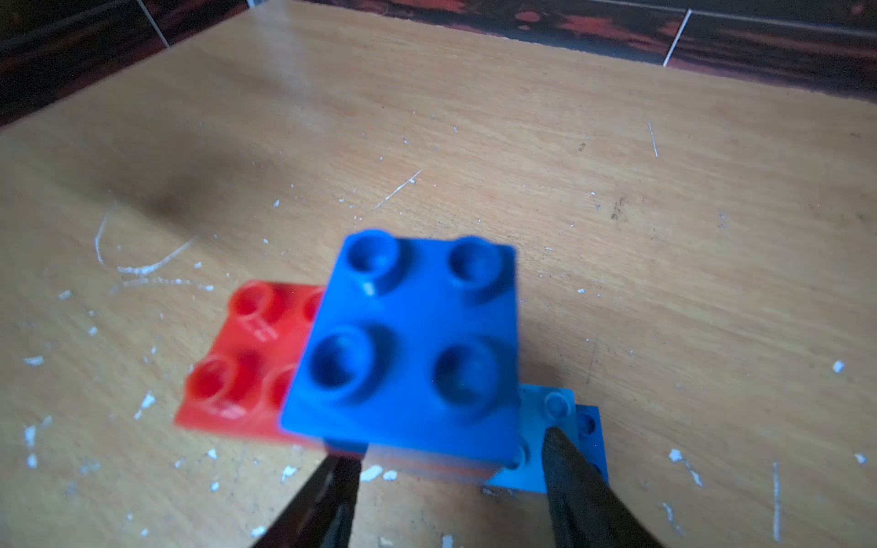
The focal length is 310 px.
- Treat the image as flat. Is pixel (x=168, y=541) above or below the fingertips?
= below
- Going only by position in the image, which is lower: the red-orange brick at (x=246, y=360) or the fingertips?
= the fingertips
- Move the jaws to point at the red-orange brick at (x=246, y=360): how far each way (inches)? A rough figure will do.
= 2 to the left / 2 up
